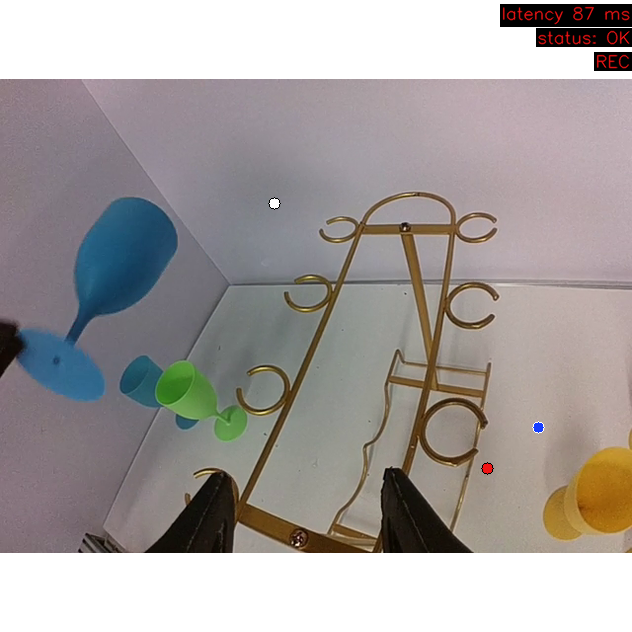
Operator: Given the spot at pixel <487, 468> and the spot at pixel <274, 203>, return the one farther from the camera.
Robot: spot at pixel <274, 203>
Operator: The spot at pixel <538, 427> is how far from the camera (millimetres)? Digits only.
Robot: 394
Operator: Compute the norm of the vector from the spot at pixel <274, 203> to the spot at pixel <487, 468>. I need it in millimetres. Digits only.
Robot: 594
